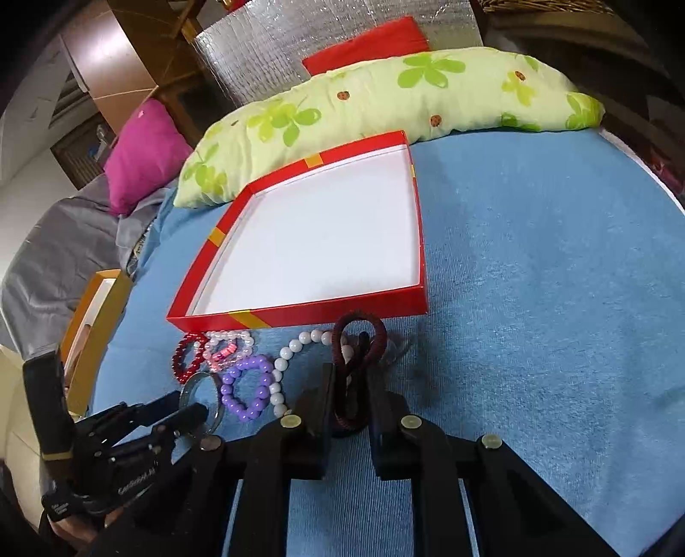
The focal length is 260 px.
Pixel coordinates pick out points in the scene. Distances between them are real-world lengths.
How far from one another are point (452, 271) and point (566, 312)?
0.089 m

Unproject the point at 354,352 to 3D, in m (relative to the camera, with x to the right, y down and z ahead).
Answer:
(0.005, 0.030, 0.156)

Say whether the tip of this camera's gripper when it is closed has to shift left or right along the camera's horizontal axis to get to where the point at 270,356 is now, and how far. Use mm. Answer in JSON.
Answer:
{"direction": "left", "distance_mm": 61}

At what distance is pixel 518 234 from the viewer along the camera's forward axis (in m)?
0.174

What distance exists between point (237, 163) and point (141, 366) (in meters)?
0.363

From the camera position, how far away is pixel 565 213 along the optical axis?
0.166 meters

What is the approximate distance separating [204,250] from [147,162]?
66.2cm

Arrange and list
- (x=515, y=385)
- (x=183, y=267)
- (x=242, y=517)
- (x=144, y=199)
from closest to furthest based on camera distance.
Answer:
(x=242, y=517), (x=515, y=385), (x=183, y=267), (x=144, y=199)

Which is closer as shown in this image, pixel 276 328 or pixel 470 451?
pixel 470 451

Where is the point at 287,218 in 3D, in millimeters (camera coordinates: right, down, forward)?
(-73, -103, 304)

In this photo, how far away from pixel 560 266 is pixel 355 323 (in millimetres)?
159

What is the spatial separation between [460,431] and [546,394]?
0.054m

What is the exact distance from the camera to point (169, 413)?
18.8 cm

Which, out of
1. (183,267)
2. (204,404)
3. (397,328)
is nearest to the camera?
(397,328)

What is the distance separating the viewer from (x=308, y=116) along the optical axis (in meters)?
0.329

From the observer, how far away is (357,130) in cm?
31.5

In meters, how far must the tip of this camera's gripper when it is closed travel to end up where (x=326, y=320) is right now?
0.065

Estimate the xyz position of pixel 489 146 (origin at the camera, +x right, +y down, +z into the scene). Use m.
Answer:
(0.184, -0.202, 0.259)

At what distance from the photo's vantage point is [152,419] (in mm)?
170

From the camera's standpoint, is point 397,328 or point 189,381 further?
point 189,381

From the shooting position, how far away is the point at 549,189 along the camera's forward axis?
0.186 meters

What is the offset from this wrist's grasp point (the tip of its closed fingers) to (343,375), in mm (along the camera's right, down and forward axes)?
(-3, -2, -8)

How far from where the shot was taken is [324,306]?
17.3cm

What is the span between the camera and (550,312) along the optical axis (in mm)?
131

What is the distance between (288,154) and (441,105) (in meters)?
0.243

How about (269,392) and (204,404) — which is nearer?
(269,392)

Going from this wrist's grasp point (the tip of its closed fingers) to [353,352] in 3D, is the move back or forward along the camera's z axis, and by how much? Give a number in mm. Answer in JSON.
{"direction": "forward", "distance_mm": 27}
